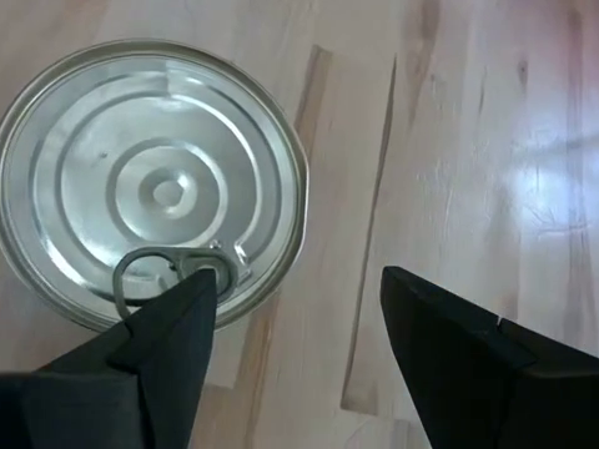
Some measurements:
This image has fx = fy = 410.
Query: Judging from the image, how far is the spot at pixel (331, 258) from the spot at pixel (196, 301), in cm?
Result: 9.4 centimetres
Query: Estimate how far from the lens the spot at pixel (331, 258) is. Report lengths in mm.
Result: 173 millimetres
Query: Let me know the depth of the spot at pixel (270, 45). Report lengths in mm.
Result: 182 millimetres
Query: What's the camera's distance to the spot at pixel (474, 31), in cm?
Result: 23.6 centimetres
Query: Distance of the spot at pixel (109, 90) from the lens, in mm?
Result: 113 millimetres
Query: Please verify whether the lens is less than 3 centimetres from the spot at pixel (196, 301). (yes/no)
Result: no
